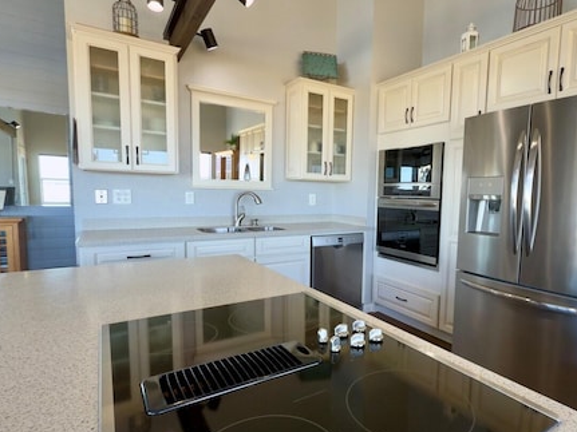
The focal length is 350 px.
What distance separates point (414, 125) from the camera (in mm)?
2756

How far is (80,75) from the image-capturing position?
2450 mm

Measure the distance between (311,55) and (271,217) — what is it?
1.56 m

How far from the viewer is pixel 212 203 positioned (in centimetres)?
319

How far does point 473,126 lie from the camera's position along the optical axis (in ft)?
6.73

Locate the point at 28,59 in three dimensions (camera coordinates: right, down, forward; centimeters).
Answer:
(-248, -152, 385)

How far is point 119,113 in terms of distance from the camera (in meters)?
2.58

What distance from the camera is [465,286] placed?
210 cm

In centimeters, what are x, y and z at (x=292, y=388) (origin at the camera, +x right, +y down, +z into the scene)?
(1, 33, 67)

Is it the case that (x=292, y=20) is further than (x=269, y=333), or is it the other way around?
(x=292, y=20)

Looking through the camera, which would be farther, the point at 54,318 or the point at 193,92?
the point at 193,92

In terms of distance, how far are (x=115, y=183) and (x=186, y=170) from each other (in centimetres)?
52

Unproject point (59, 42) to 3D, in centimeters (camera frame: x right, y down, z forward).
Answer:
(-215, -166, 375)

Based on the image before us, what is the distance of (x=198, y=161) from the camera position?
3070 mm

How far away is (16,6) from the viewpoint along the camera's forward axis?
3.45 m

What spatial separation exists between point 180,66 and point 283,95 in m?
0.90

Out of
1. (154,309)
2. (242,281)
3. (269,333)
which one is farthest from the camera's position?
(242,281)

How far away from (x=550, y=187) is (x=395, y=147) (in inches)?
56.5

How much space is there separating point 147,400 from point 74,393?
5.2 inches

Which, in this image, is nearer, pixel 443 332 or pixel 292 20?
pixel 443 332

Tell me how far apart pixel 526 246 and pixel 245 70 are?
264cm

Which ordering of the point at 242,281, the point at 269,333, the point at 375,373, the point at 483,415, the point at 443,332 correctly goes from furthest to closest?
1. the point at 443,332
2. the point at 242,281
3. the point at 269,333
4. the point at 375,373
5. the point at 483,415

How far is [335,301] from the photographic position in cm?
114
